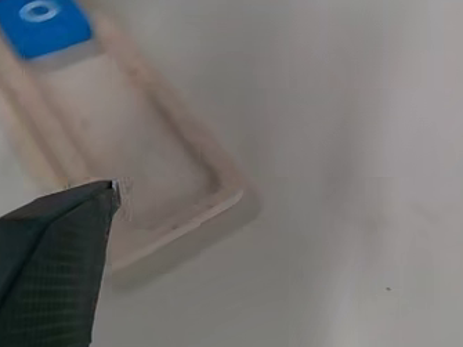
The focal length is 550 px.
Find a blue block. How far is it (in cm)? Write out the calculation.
Position in the image: (42, 22)
Edge pixels: (4, 32), (77, 7)
Size in the image = sqrt((77 - 4)**2 + (32 - 7)**2) = 77 px
True size ~ 3.3 cm
Distance from the camera = focal length * true size / size in the image = 550 * 3.3 / 77 = 23.6 cm
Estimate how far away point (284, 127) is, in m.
0.221
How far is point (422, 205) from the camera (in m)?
0.206
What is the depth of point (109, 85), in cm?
23.1
